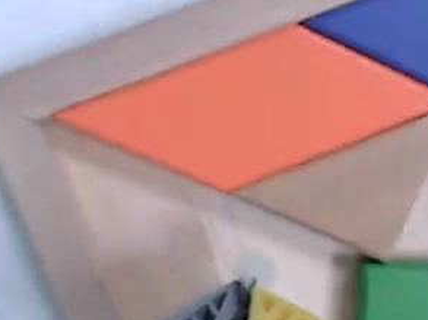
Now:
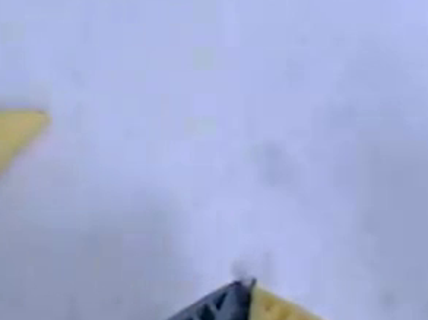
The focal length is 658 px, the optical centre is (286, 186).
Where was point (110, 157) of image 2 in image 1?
out of view
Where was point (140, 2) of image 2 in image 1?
out of view
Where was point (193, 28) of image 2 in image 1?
out of view
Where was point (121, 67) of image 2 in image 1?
out of view
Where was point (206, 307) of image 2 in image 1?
on the gripper
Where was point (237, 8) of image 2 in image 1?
out of view
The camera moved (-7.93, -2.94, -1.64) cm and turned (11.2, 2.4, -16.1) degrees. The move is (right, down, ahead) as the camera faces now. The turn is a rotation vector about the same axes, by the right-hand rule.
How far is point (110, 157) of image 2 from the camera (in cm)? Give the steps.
In image 1: out of view, so can't triangulate
Depth ≈ 14.8 cm
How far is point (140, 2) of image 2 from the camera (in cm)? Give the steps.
In image 1: out of view, so can't triangulate
Depth ≈ 15.4 cm
